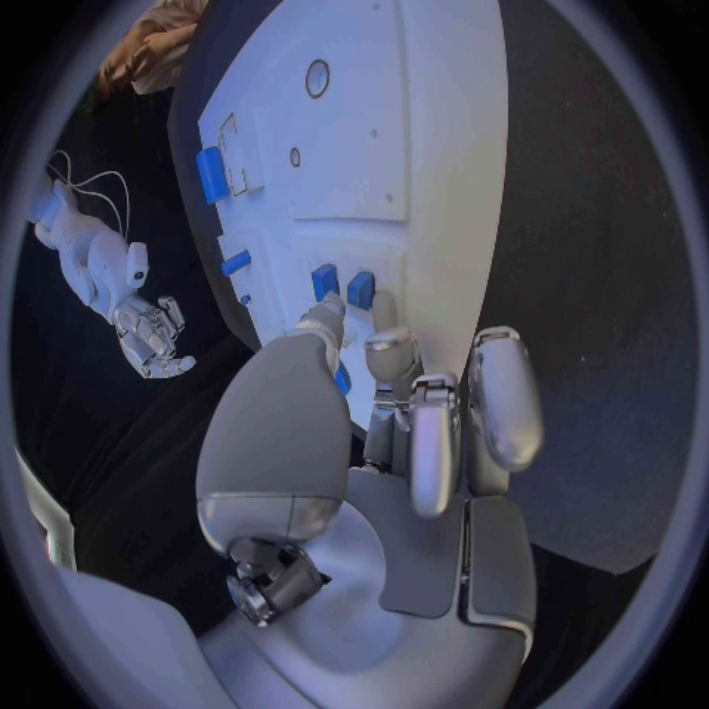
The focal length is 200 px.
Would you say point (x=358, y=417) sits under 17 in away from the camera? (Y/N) Y.
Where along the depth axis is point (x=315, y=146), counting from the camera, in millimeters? 109 mm.
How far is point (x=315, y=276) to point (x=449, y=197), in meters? 0.102 m.
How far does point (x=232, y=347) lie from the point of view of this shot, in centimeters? 95.3 cm.
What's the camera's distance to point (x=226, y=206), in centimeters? 23.0 cm.
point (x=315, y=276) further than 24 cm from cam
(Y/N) N.
